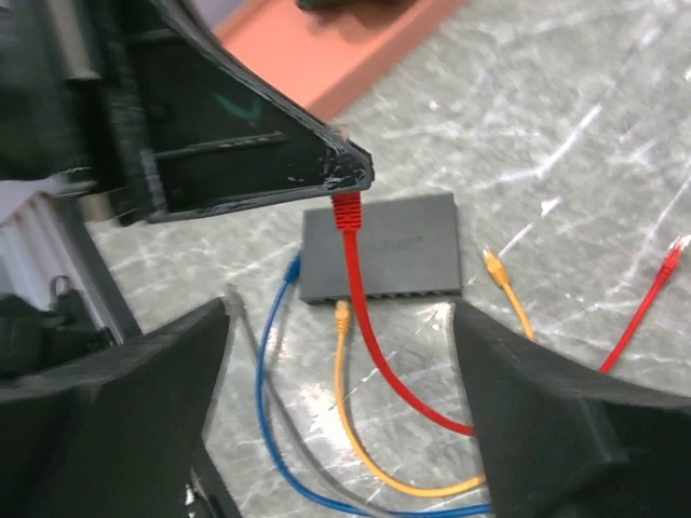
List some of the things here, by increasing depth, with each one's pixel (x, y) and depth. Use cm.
- yellow ethernet cable: [495, 267]; 39.6 cm
- yellow ethernet cable: [342, 309]; 41.9 cm
- orange plastic tray: [324, 63]; 54.5 cm

